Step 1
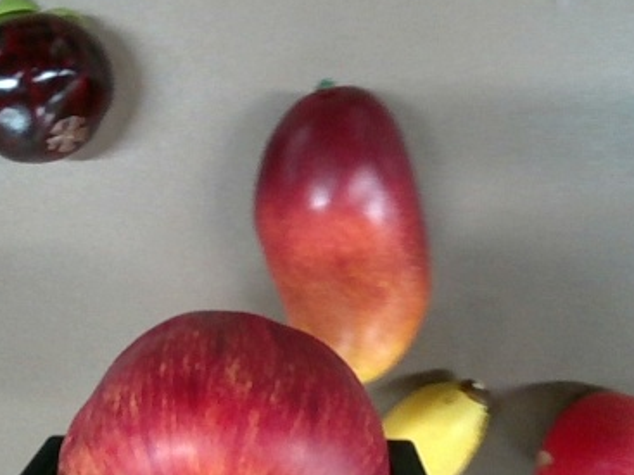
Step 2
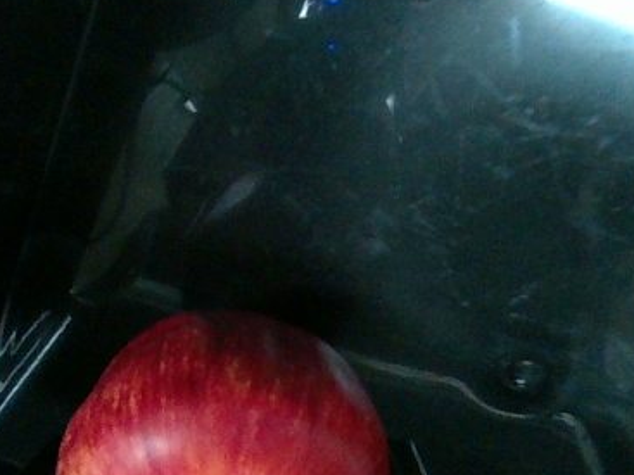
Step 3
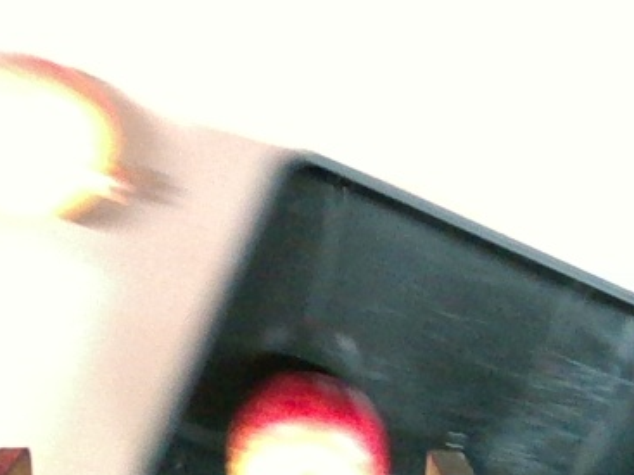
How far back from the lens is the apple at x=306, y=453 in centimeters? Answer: 30.7 centimetres
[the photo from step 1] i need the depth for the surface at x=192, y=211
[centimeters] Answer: 30.2 centimetres
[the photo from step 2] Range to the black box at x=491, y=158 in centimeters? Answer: 17.6 centimetres
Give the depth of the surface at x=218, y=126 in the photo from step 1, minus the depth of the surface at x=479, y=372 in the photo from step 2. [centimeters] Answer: 9.7 centimetres
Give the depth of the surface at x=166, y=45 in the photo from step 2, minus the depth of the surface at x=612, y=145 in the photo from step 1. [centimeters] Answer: -13.3 centimetres
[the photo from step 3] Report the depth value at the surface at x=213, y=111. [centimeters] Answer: 33.3 centimetres
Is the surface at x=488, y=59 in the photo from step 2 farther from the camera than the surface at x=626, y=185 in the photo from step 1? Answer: no
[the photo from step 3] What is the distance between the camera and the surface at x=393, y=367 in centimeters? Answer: 36.7 centimetres
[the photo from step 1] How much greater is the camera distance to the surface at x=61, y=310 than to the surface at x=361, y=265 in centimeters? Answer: 5.7 centimetres
